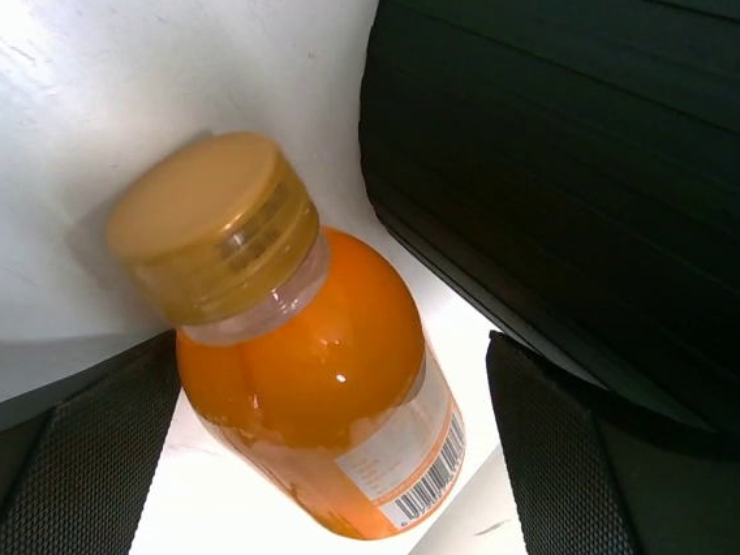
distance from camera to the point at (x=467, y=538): 67.8cm
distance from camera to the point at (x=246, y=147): 10.0cm
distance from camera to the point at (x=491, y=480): 69.6cm
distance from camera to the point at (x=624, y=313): 10.7cm
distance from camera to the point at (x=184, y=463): 18.5cm
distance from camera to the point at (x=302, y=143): 13.7cm
